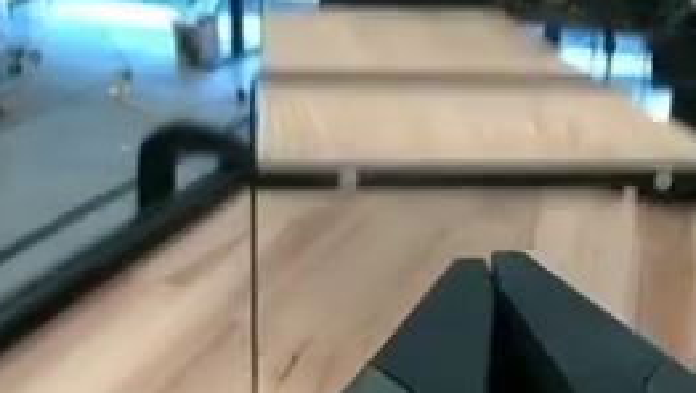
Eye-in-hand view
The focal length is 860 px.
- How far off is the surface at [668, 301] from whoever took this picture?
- 549 mm
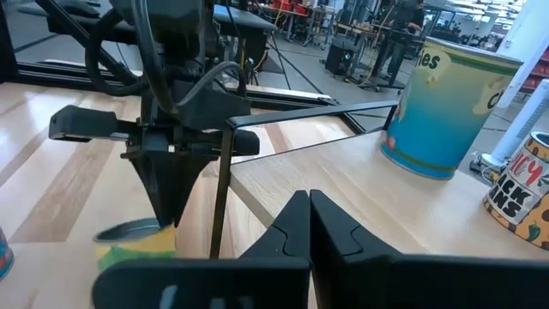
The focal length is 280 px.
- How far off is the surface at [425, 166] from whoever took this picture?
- 220 mm
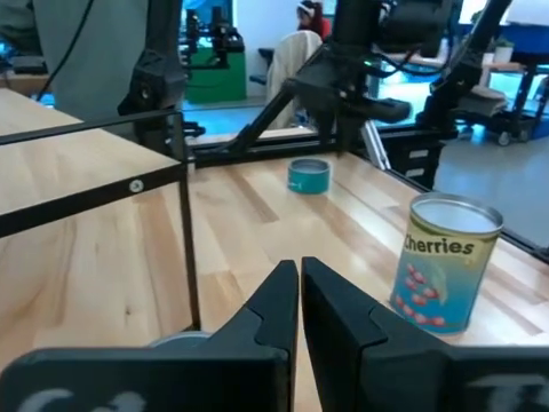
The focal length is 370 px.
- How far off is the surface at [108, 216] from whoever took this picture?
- 469 mm
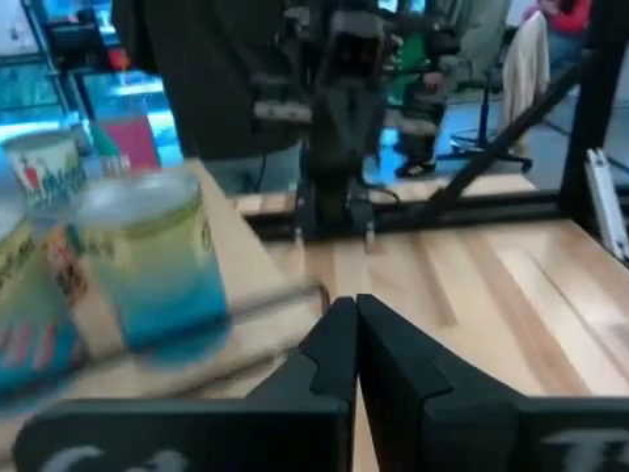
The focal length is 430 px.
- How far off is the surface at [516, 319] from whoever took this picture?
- 460 mm
